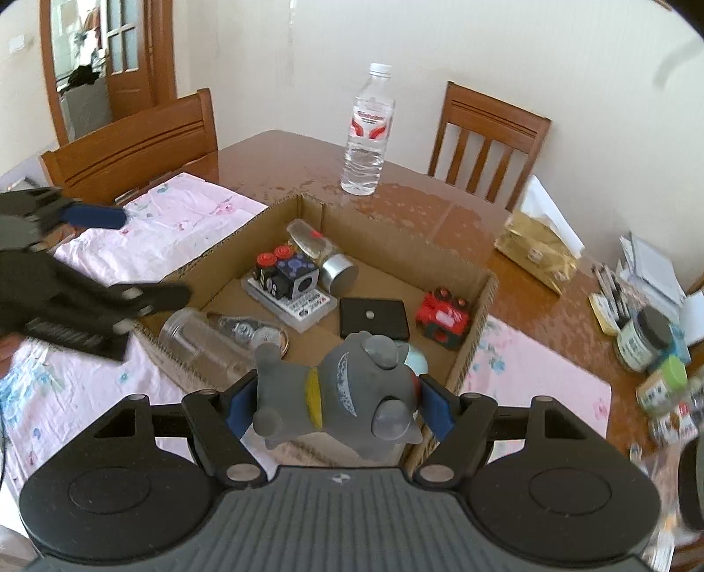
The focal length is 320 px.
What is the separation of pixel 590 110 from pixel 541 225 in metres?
0.82

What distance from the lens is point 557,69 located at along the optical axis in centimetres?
69.7

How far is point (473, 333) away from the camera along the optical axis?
0.27 meters

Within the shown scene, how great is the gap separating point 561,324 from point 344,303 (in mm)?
304

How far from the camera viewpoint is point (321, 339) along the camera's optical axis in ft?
1.01

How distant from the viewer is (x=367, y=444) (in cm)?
11.2

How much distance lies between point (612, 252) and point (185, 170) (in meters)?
1.44

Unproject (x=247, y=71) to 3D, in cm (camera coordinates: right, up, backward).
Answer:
(-46.6, 115.1, -129.3)

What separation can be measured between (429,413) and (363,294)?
0.25 meters

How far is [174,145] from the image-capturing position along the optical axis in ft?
1.85

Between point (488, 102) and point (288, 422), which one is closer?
point (288, 422)

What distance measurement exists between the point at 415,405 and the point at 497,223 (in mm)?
510

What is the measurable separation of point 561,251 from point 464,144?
2.671 ft

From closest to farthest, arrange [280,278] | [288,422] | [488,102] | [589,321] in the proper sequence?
[288,422], [280,278], [589,321], [488,102]

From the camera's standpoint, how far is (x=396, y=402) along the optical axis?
0.354 feet

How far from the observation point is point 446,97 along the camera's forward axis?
94.1 centimetres

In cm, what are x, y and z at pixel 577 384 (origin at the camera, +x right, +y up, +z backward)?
(28.2, -9.8, -30.9)

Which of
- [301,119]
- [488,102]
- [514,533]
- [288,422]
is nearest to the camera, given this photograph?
[514,533]

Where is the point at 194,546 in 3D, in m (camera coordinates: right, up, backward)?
(-0.022, -0.037, -0.035)

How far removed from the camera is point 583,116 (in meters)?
0.75

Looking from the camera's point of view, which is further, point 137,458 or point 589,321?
point 589,321

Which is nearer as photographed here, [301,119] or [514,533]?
[514,533]

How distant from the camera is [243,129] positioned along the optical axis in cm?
156.3
